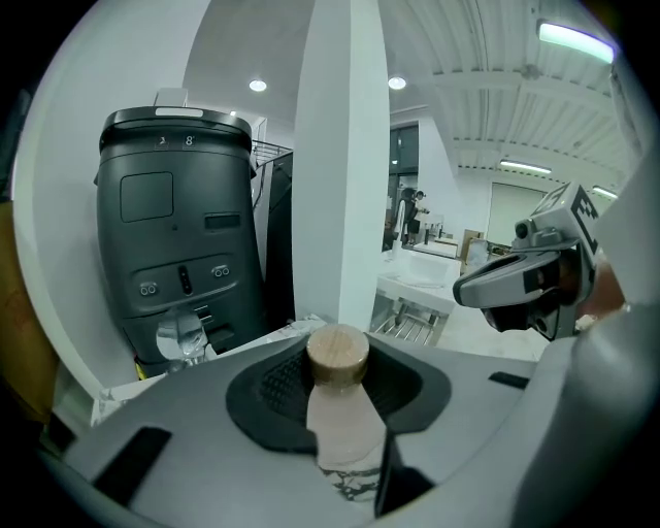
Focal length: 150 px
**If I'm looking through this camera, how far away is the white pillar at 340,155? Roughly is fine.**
0.3 m

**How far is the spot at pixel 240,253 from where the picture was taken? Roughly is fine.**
0.5 m

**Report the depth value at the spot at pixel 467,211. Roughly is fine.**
3.4 m

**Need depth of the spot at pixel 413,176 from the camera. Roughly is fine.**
4.5 m

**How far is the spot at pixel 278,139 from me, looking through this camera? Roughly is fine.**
4.3 m

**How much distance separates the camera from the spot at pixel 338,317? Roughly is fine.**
0.4 m

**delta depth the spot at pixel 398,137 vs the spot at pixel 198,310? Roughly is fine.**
4.1 m

